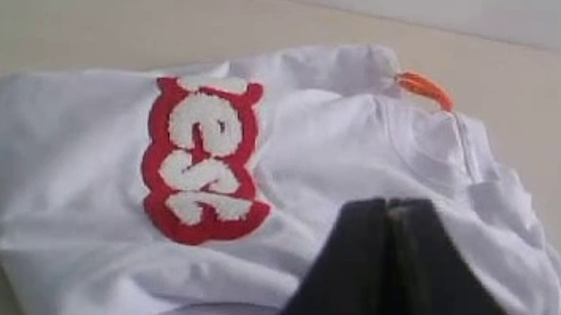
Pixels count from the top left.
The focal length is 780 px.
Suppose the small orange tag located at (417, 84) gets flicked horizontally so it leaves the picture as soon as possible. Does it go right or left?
right
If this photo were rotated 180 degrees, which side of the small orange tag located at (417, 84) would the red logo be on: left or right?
right
